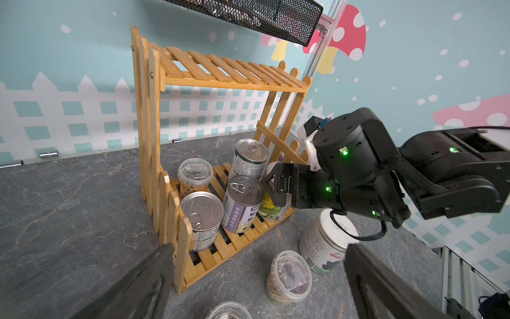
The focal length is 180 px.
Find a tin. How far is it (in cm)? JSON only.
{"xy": [245, 189], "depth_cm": 34.4}
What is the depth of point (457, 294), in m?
0.443
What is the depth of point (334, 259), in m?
0.339
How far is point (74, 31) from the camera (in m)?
0.322
